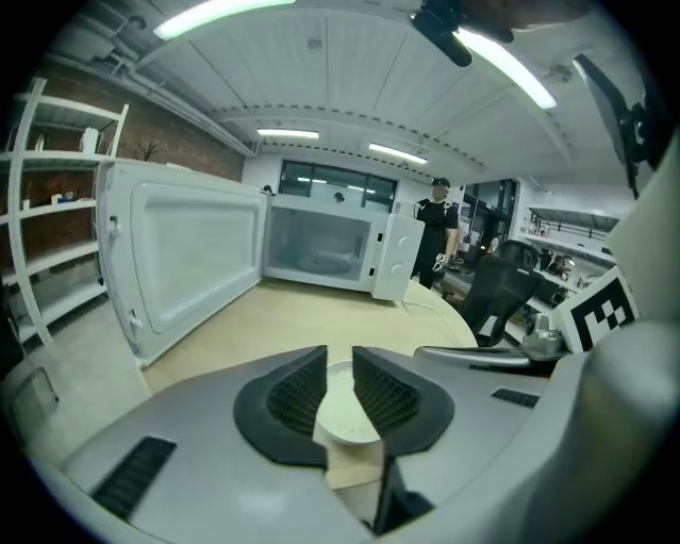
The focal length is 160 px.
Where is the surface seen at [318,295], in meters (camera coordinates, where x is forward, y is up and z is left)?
(0.450, -0.067, 0.060)

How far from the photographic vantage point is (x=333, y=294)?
473mm

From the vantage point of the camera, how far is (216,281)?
0.271 m

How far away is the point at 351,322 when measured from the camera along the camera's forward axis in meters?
0.362

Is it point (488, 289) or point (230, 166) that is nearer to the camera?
point (488, 289)

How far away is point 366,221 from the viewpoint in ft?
1.371

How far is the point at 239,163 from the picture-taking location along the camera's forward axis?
344.8 centimetres

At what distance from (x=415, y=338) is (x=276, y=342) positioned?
297mm

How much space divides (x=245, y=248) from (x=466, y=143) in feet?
11.952

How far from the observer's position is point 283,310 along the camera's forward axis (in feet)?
1.161

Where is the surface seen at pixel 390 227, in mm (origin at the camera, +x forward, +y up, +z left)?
(397, 116, -130)

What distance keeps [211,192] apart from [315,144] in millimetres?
4487

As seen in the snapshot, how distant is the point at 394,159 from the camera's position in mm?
3510

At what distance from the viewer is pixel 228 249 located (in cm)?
29.1

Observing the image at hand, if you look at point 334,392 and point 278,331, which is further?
point 278,331

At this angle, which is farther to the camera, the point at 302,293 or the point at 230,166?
the point at 230,166

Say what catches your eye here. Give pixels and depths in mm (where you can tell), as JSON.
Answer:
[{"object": "person", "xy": [436, 227]}, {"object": "bowl", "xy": [346, 408]}, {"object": "white microwave", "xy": [320, 246], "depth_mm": 447}]

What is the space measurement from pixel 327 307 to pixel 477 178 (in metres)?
4.710
